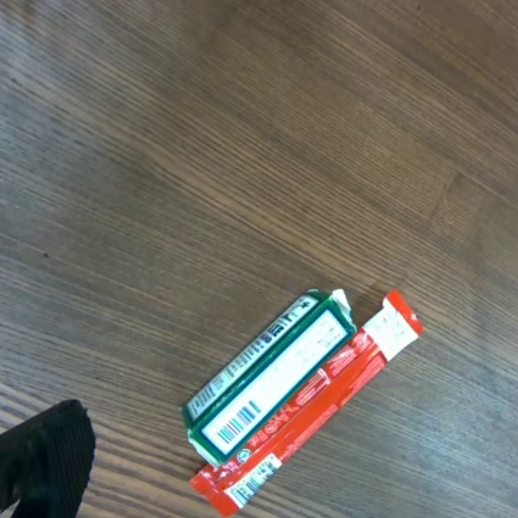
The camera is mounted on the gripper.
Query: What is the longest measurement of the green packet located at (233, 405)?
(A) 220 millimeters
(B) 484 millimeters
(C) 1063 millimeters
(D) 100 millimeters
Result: D
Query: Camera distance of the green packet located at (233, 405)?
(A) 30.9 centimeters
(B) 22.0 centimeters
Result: B
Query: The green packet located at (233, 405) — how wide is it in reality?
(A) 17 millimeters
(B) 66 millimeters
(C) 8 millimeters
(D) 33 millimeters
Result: D
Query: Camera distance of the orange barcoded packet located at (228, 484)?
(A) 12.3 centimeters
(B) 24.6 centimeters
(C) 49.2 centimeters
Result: B
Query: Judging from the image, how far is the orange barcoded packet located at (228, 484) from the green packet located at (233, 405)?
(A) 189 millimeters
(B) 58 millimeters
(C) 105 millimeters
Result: B
